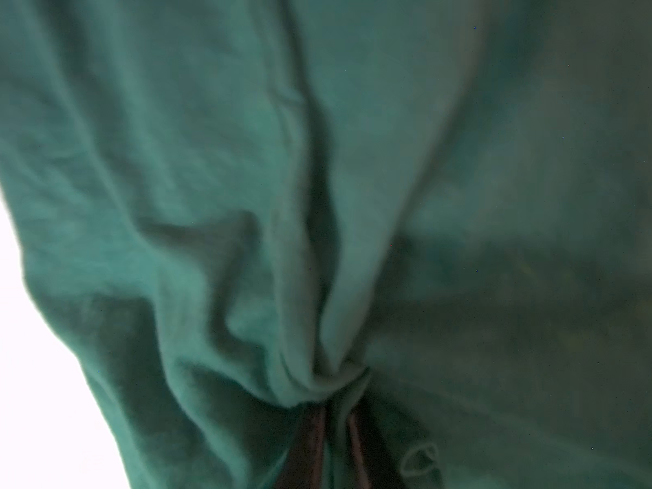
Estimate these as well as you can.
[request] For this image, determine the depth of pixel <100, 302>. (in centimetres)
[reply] About 9.8 cm
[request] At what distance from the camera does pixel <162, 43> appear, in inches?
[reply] About 2.9 in
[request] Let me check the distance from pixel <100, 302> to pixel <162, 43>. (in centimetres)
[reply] About 8.1 cm
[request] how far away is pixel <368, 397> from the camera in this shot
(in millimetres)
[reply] About 95 mm
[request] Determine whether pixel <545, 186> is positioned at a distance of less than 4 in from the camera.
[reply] Yes
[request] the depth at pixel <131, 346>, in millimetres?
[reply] About 98 mm
